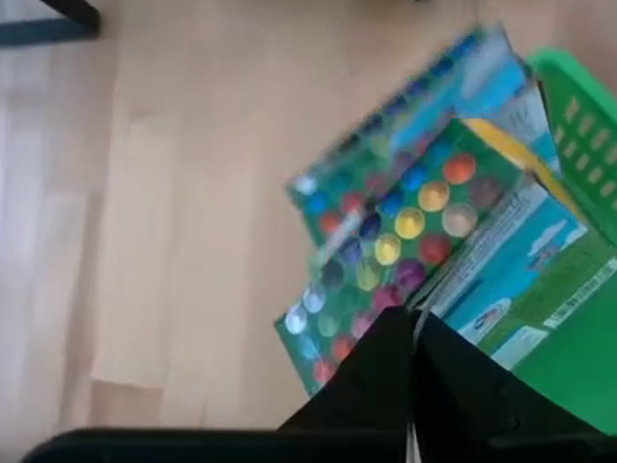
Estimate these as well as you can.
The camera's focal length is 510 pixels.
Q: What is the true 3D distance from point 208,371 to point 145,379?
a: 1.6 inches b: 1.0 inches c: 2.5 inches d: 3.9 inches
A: a
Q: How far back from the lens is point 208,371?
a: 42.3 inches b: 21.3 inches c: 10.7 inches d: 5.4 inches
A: c
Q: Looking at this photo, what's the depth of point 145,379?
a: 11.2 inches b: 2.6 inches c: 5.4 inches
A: a
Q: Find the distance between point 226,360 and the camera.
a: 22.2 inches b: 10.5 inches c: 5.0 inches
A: b
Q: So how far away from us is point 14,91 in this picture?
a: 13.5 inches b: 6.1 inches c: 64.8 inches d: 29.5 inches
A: a
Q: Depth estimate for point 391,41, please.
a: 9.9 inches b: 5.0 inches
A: a
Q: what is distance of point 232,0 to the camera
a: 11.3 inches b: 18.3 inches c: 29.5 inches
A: a
